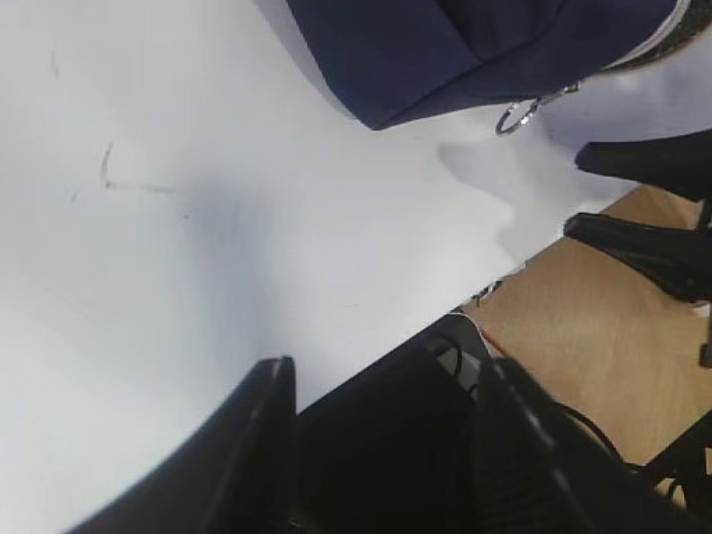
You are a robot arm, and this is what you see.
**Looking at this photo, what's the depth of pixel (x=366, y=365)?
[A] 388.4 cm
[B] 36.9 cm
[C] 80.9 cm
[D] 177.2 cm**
B

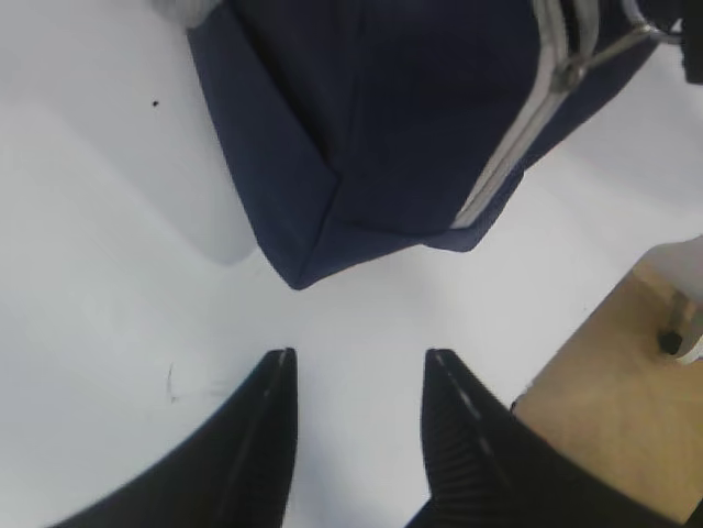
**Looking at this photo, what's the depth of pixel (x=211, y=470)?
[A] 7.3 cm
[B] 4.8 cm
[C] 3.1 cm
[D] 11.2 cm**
A

